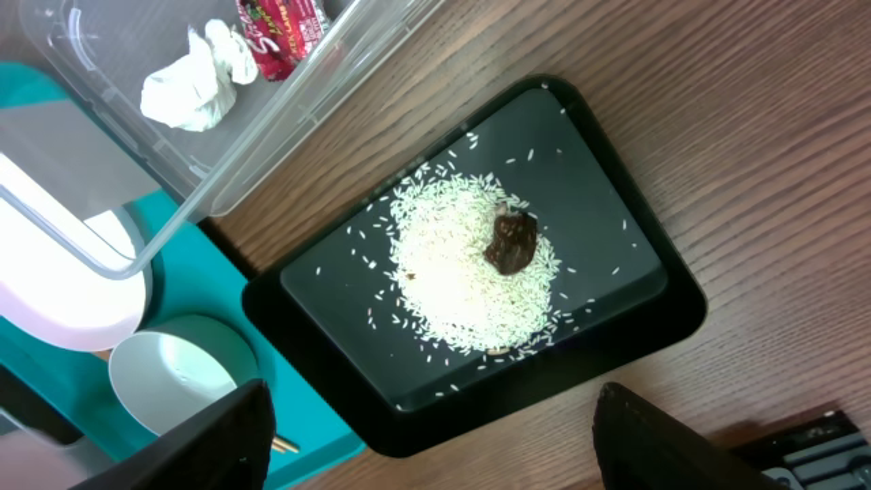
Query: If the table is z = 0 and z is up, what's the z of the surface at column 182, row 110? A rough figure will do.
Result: ~2 inches.
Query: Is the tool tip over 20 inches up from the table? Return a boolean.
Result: False.
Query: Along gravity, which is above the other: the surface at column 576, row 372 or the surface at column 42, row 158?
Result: The surface at column 42, row 158.
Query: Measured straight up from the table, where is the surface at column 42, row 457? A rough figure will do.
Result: ~2 inches.
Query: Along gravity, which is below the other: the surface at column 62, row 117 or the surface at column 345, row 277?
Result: The surface at column 345, row 277.
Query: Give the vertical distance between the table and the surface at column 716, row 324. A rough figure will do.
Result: ~0 inches.
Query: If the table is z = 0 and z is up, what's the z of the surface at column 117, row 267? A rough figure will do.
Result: ~4 inches.
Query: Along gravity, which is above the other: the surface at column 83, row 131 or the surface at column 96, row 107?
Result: The surface at column 83, row 131.
